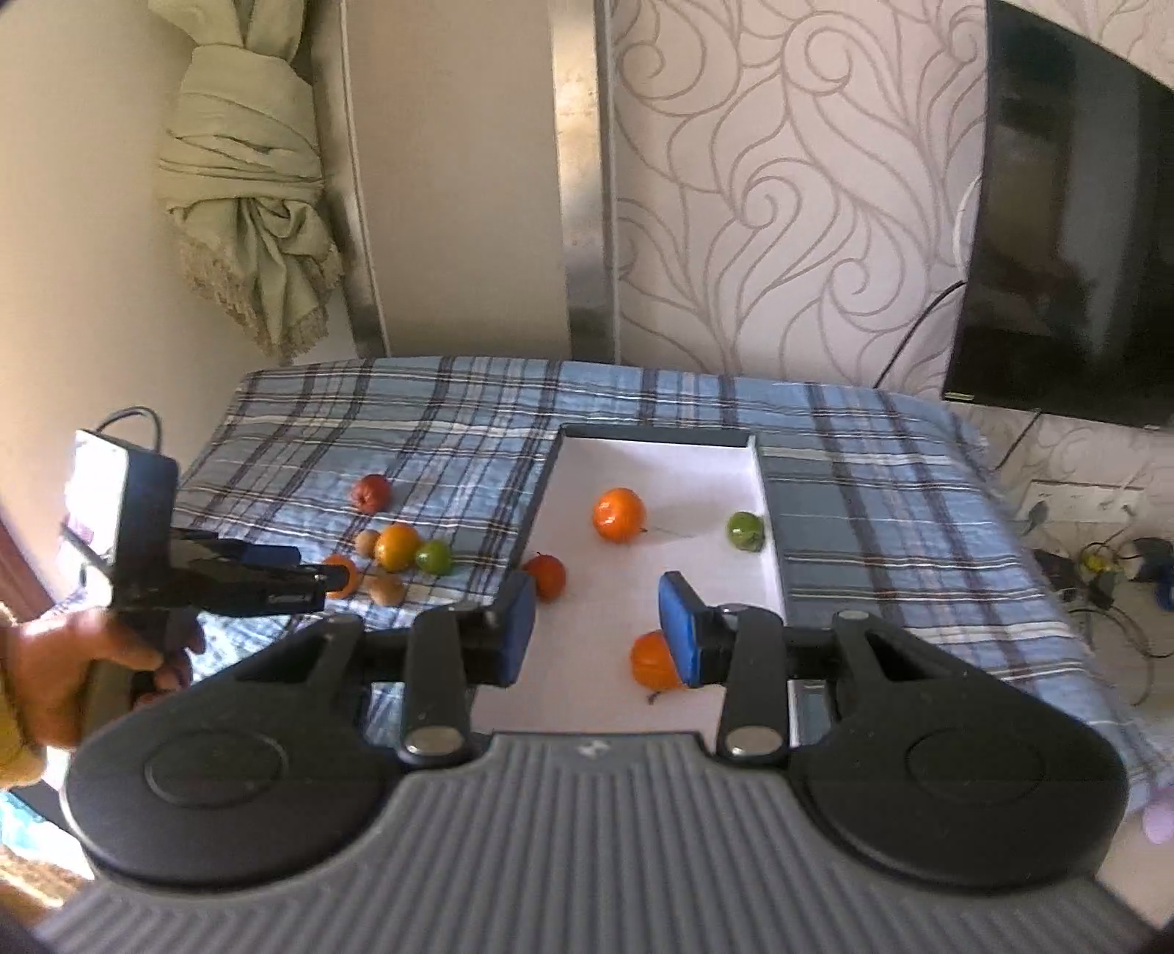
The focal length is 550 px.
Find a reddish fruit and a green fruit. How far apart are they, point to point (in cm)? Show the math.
Reddish fruit: at (548, 571), depth ≈ 34.7 cm
Green fruit: at (743, 528), depth ≈ 38.1 cm
Offset in the image plane ≈ 13.9 cm
Depth offset = 38.1 - 34.7 = 3.4 cm
Total distance = sqrt(offset in the image plane^2 + depth offset^2) = sqrt(13.9^2 + 3.4^2) = 14.3 cm
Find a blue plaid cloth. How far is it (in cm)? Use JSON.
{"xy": [886, 505], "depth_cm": 42.6}
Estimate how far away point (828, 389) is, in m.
0.579
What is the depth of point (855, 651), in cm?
7.3
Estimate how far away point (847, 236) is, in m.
0.607
